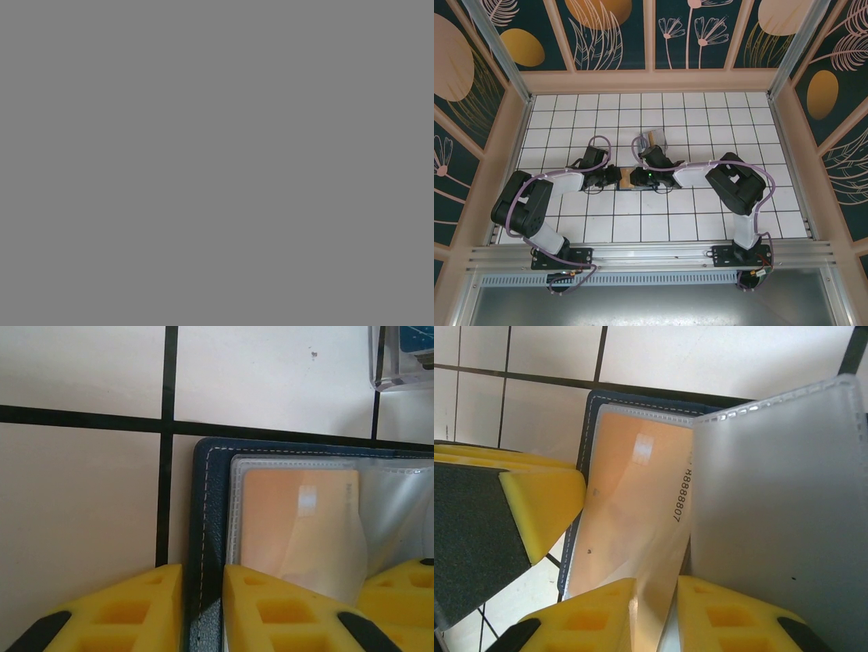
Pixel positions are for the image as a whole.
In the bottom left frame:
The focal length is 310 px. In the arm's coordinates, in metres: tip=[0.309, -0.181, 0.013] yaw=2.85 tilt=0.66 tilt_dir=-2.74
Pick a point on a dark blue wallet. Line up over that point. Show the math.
Dark blue wallet: at (208, 481)
Going straight down, the gripper lands at: (204, 578)
Gap right in the picture ≈ 0.000 m
Gap up in the picture ≈ 0.030 m
Picture right, in the arm's axes = (cos(yaw), sin(yaw)) = (cos(2.85), sin(2.85)) = (-0.958, 0.287)
Picture up, in the arm's axes = (-sin(yaw), cos(yaw)) = (-0.287, -0.958)
Move = gap right × picture right + gap up × picture up = 0.000 × (-0.958, 0.287) + 0.030 × (-0.287, -0.958) = (-0.009, -0.029) m
New position = tip + move = (0.309, -0.181) + (-0.009, -0.029) = (0.300, -0.210) m
Length of the move = √((-0.009)² + (-0.029)²) = 0.030 m
Lined up before moving (within 0.02 m)? 0.030 ≥ 0.02, so no
